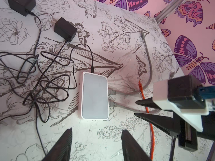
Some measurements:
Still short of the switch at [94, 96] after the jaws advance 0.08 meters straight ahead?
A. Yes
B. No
A.
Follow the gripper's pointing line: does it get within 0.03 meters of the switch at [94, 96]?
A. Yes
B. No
B.
